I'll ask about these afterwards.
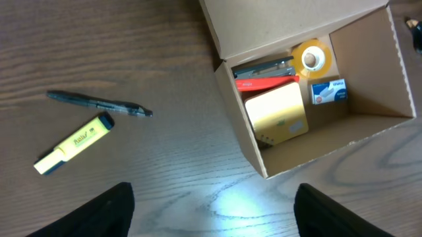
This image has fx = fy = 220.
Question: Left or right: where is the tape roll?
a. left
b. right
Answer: b.

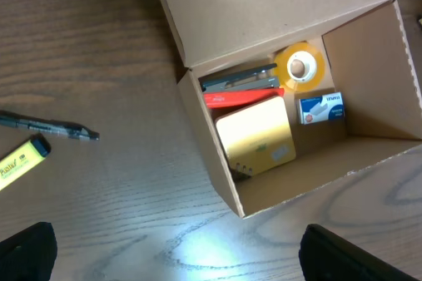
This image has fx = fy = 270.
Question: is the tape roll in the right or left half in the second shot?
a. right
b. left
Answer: a.

